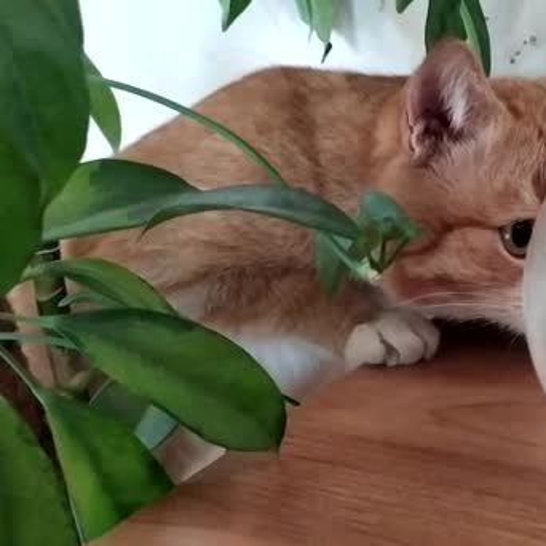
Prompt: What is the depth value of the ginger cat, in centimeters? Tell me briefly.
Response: The depth is 68.3 cm.

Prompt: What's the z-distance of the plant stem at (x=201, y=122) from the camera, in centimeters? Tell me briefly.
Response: 52.3 cm from the camera.

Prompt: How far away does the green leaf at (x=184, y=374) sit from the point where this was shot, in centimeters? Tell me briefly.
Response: Maybe 46.1 cm.

